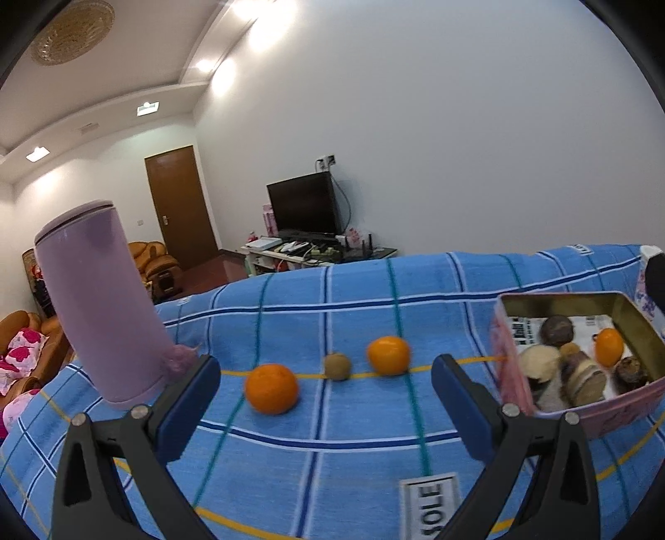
**Is the little brown fruit's width under 0.43 in?**
No

